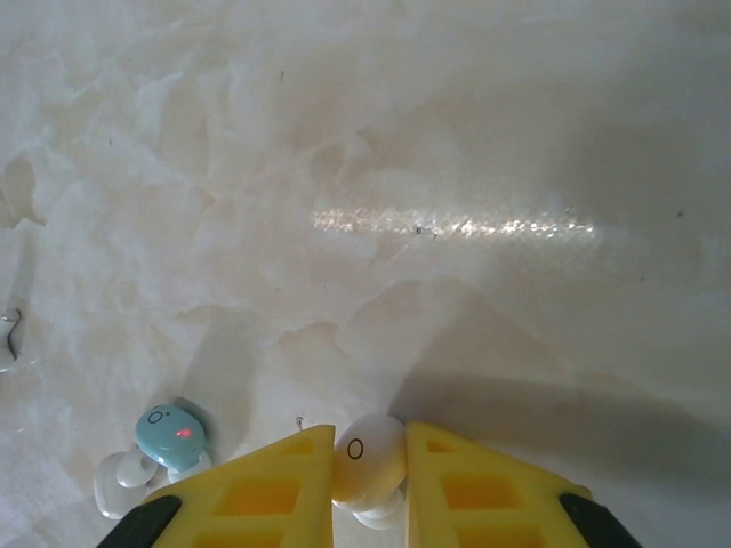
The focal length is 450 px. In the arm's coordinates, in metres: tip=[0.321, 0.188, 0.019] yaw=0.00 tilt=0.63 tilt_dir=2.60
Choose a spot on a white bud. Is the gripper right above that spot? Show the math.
White bud: pixel (363, 464)
Where the gripper would land: (368, 448)
Offset right in the picture ≈ 0.001 m
Offset up in the picture ≈ -0.001 m
Picture right, in the arm's axes = (cos(yaw), sin(yaw)) = (cos(0.00), sin(0.00)) = (1.000, 0.000)
Picture up, in the arm's axes = (-sin(yaw), cos(yaw)) = (0.000, 1.000)
Move = offset right × picture right + offset up × picture up = 0.001 × (1.000, 0.000) + (-0.001) × (0.000, 1.000) = (0.001, -0.001) m
New position = tip + move = (0.321, 0.188) + (0.001, -0.001) = (0.322, 0.187) m
Length of the move = √(0.001² + (-0.001)²) = 0.001 m
Lined up (within 0.02 m)? 0.001 < 0.02, so yes
